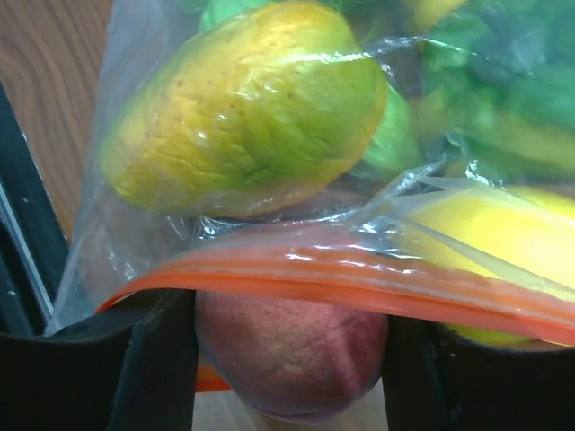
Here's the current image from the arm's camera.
Scanning this image right to left, as in Arabic, would you reach the lemon at column 503, row 233 before or after the centre? Answer: before
If you covered the left half of this photo with your hand, would most of the lemon at column 503, row 233 still be visible? Answer: yes
Looking from the bottom of the picture upward, is the lemon at column 503, row 233 seen earlier than the mango at column 243, row 108? Answer: yes
